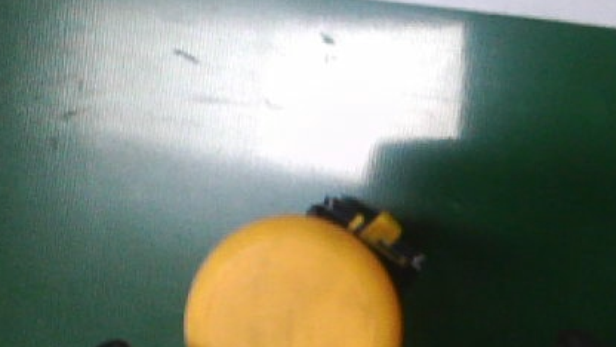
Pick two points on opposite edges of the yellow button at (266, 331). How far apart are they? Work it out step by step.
Actual span ≈ 3.7 cm
Edges: (185, 331), (400, 331)
Span in pixels = 400 - 185 = 215 px
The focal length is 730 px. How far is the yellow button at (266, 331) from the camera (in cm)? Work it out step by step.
Depth = focal length × actual span / span in pixels = 730 × 3.7 / 215 = 12.6 cm
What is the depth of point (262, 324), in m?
0.122
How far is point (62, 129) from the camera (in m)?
0.207
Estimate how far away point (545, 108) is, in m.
0.190
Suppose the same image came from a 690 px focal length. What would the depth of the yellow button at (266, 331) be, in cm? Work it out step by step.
Depth = focal length × actual span / span in pixels = 690 × 3.7 / 215 = 11.9 cm
